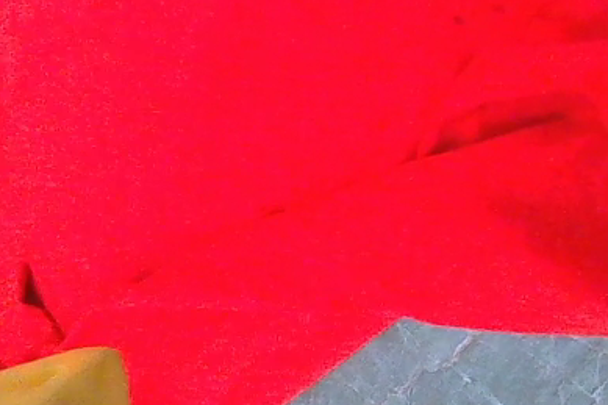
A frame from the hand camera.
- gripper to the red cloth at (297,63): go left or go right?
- left
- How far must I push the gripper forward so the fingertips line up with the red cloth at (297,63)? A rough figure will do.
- 14 cm
